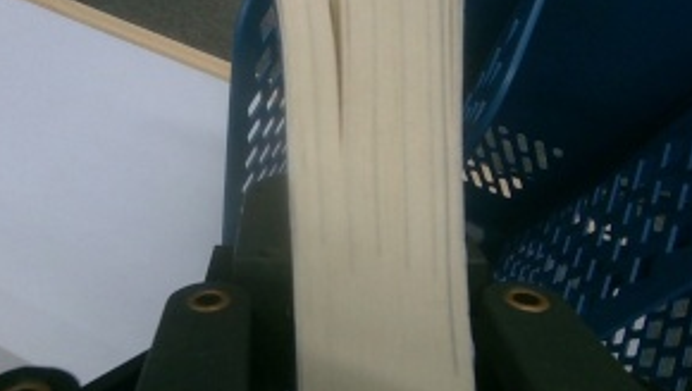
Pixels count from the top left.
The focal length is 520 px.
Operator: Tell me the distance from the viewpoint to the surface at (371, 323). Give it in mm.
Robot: 71 mm.
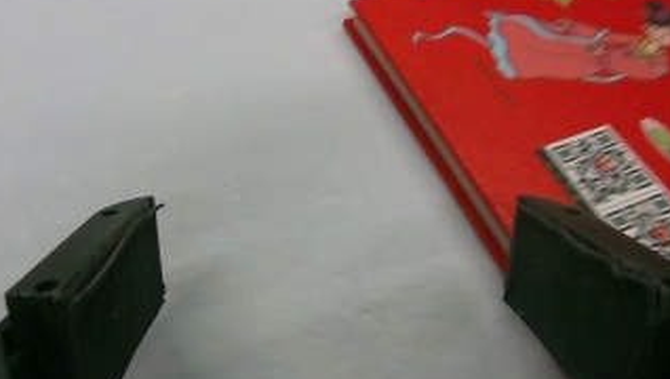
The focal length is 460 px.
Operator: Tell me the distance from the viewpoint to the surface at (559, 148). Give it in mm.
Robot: 124 mm.
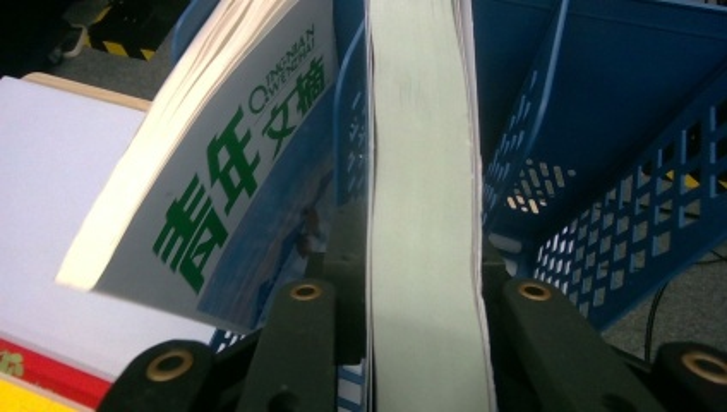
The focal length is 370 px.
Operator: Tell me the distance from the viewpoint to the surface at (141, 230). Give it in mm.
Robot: 149 mm.
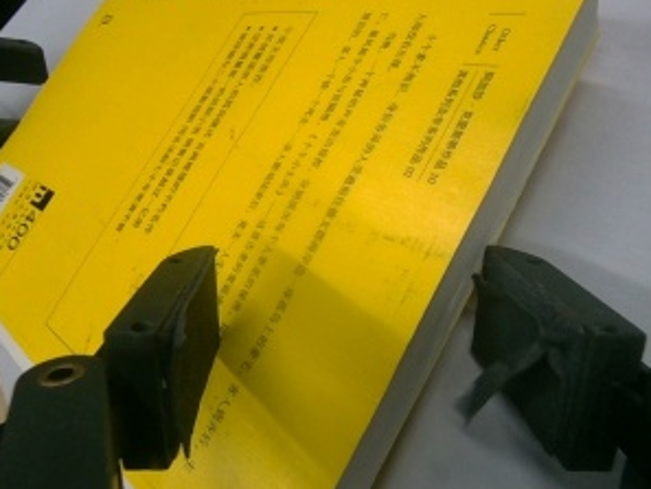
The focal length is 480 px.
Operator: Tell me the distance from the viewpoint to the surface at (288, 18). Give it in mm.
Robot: 159 mm.
